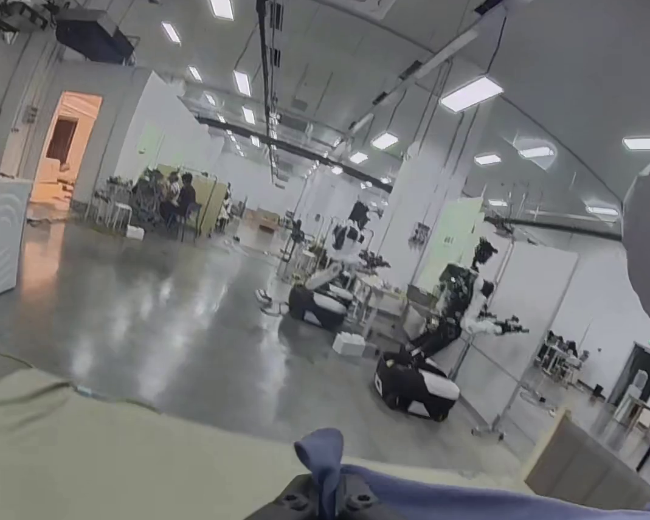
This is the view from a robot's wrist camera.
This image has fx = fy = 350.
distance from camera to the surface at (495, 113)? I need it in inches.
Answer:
roughly 263.3 inches
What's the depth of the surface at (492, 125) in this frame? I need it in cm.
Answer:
roughly 705.5 centimetres
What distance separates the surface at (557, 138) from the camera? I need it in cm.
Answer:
roughly 635.4 centimetres
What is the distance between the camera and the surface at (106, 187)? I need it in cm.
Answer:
roughly 575.9 centimetres
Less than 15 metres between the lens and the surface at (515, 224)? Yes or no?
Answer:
yes
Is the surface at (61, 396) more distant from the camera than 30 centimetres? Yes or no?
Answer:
yes
